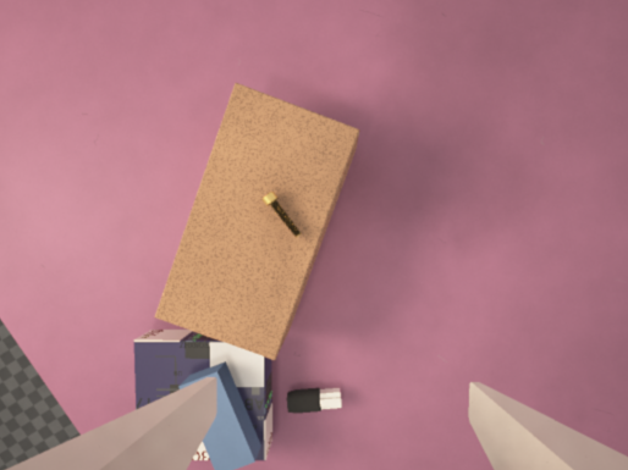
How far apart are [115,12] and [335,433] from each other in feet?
1.123

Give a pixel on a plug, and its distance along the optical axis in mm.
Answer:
[313,399], 249 mm

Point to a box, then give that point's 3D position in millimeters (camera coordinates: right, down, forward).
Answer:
(242, 236), at (-40, 1, 204)

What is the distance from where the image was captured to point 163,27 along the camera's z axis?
260 mm

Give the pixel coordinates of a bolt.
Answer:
(280, 213)

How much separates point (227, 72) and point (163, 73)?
0.046 meters

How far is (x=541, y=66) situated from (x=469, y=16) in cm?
6.2

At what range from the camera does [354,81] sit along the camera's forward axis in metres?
0.250

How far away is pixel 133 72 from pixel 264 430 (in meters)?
0.266

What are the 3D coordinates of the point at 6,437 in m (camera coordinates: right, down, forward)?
(-0.886, 0.590, 1.091)

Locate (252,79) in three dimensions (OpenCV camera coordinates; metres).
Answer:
(-0.043, -0.110, 0.256)

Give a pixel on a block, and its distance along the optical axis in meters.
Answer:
(230, 424), 0.225 meters

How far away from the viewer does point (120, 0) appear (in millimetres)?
261

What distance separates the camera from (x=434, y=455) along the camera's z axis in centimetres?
25.6

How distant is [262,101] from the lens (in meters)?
0.200

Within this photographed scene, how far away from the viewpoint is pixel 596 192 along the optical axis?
0.782 ft

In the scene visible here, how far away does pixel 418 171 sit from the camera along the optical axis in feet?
0.816

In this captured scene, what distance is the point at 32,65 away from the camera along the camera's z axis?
10.57 inches
